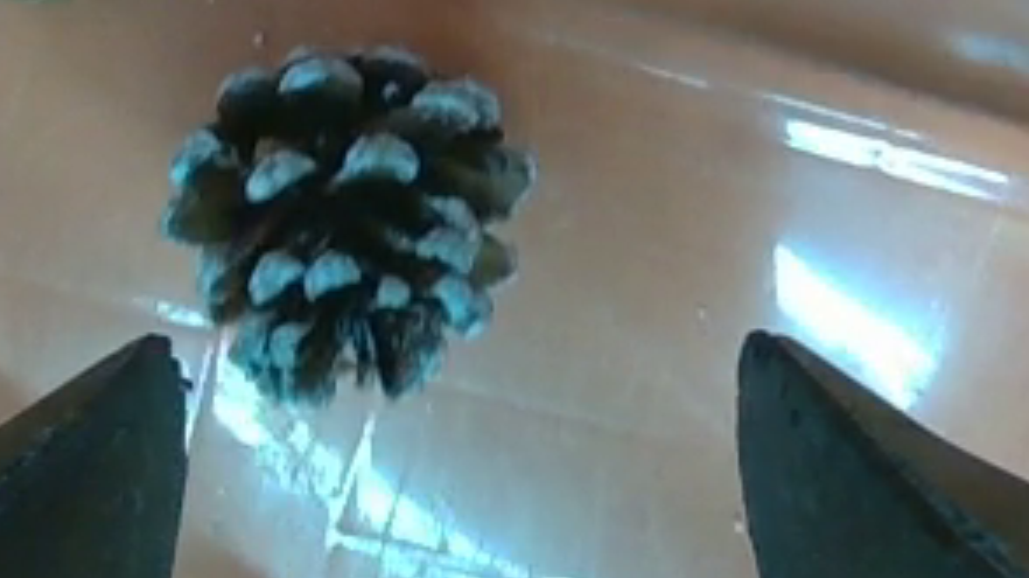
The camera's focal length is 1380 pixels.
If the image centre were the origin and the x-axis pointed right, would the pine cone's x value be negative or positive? negative
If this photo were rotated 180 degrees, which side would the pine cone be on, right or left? right
